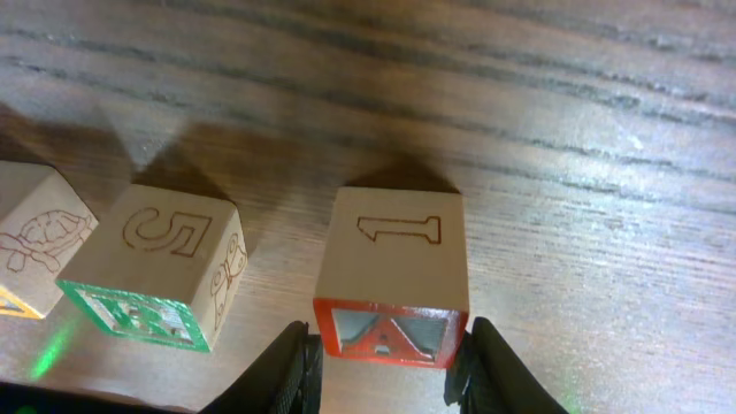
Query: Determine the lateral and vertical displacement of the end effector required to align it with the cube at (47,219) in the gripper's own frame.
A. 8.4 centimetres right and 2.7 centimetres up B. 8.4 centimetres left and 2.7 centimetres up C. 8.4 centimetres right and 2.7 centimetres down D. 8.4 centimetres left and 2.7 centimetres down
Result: B
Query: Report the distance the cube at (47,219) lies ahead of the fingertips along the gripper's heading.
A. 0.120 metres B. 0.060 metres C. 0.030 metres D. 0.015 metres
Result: D
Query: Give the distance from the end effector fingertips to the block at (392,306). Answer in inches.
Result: 1.0 inches
